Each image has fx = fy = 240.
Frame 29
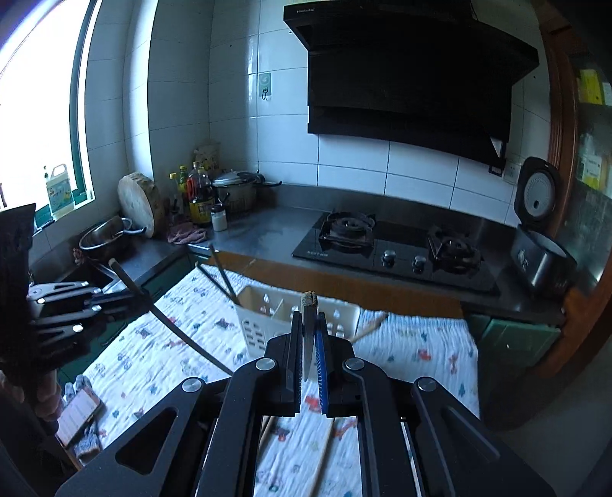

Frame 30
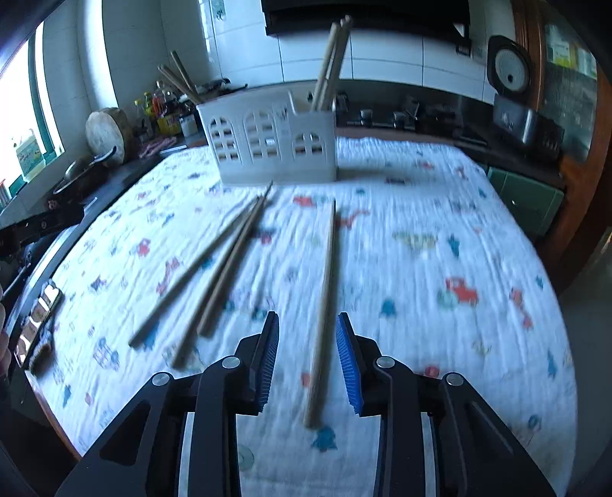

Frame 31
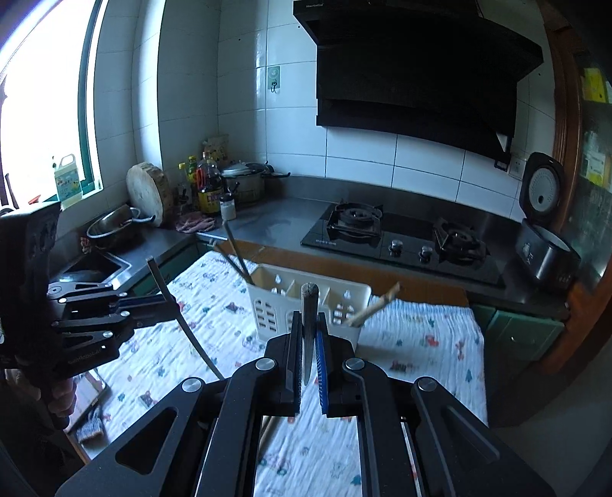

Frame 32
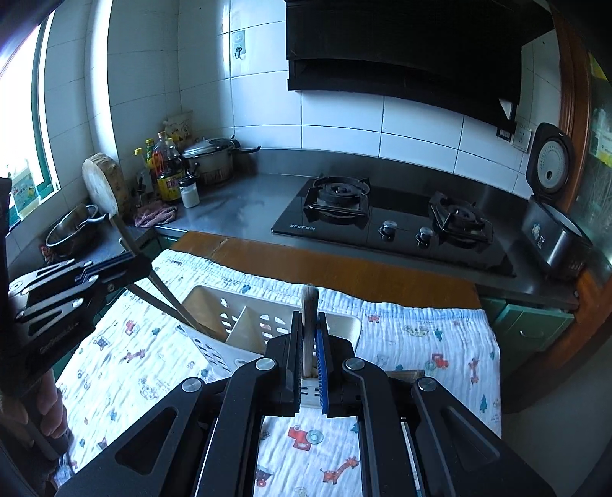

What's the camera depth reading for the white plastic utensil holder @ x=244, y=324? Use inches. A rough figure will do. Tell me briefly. I'd estimate 10 in.
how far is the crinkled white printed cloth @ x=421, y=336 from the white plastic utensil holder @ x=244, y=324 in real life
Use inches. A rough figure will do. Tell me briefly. Best guess: 12 in.
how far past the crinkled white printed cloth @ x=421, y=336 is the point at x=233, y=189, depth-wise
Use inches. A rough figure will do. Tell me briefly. The gap is 21 in.
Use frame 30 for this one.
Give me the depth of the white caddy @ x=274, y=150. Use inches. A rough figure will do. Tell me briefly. 12 in.
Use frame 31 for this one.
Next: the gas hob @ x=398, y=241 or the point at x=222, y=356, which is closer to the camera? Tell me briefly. That would be the point at x=222, y=356.
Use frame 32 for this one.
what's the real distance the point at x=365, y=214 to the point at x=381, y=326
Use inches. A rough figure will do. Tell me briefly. It's about 16 in.
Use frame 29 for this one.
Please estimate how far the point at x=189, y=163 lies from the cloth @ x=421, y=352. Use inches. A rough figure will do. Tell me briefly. That's roughly 51 in.
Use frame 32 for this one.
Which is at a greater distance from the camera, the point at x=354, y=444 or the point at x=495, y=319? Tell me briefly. The more distant is the point at x=495, y=319.
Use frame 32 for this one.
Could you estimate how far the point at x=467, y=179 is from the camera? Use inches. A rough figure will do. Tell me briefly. It's 30 in away.
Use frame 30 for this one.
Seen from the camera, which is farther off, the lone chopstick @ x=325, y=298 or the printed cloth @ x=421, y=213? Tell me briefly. The more distant is the printed cloth.
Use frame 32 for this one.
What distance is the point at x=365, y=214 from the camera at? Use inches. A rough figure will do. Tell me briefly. 27 in.
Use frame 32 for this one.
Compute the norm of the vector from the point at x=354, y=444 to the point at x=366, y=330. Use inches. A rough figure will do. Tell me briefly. Roughly 8 in in a straight line.
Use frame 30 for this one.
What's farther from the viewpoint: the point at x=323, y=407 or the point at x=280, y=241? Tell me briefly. The point at x=280, y=241 is farther.
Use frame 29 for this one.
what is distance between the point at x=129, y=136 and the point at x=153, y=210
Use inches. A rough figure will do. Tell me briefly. It comes to 20 in.
